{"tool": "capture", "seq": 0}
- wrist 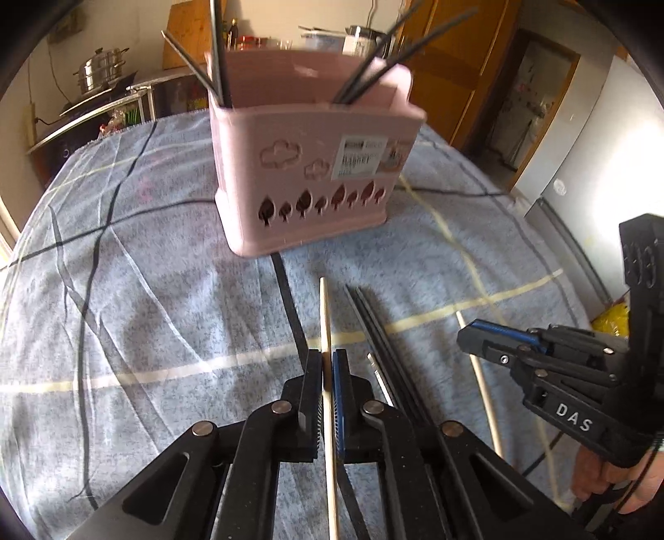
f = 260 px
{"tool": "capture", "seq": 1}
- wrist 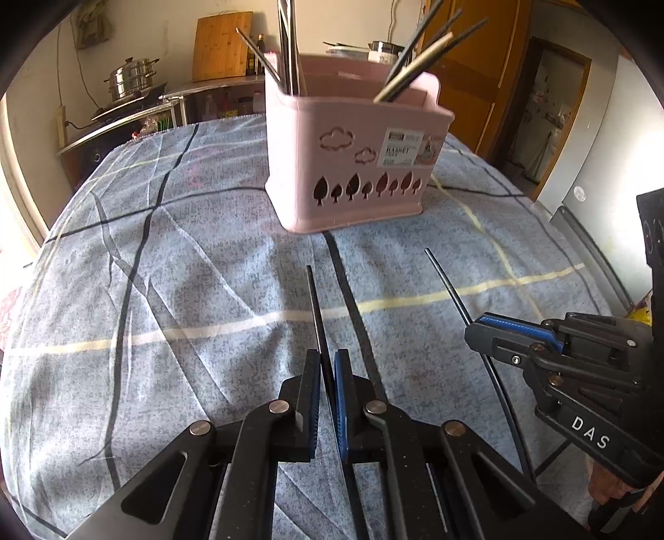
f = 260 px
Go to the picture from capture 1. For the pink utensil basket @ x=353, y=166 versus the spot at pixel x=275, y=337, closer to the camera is the spot at pixel x=275, y=337.
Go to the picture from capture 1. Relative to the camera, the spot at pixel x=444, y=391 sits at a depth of one hundred thirty-five millimetres.
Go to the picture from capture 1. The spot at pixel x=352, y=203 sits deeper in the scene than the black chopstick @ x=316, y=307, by forty-nine millimetres.
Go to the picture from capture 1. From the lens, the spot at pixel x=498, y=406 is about one hundred twenty-nine millimetres away.
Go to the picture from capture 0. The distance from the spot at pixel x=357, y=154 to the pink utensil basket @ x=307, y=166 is thirty-six millimetres.
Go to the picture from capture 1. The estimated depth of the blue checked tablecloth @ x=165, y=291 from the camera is one hundred fifty-four millimetres.
